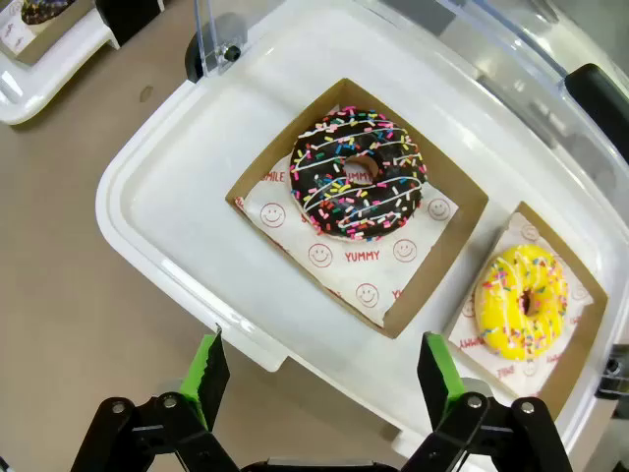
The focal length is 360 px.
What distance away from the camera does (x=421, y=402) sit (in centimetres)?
23.8

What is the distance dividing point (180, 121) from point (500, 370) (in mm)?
310

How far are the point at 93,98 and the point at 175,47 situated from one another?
86mm

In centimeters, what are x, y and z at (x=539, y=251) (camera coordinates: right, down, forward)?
(17.4, 0.6, 23.8)

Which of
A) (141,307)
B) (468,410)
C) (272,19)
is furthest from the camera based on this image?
(272,19)

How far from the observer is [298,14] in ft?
0.891

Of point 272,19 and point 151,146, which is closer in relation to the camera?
point 151,146

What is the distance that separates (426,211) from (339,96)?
0.109 meters

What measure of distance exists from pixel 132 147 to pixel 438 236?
236mm

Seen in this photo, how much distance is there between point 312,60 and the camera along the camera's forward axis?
0.274 m

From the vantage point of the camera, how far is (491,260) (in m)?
0.246

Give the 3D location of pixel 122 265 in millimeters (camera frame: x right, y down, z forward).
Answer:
(-142, 17, 235)

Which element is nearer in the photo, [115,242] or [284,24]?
[115,242]

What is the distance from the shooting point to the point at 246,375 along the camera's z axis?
0.235 m

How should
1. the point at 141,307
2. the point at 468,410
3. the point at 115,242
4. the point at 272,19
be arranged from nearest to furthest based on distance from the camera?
1. the point at 468,410
2. the point at 115,242
3. the point at 141,307
4. the point at 272,19

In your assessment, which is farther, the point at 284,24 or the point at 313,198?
the point at 284,24

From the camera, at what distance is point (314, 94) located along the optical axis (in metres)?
0.269

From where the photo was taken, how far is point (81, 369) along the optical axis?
218 millimetres

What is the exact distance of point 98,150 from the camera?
24.6 centimetres

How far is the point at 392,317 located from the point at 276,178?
12.6 centimetres

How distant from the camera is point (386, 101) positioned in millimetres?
276

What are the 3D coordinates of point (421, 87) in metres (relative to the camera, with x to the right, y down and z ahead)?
(0.094, -0.138, 0.284)

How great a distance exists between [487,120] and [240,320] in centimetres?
27.1
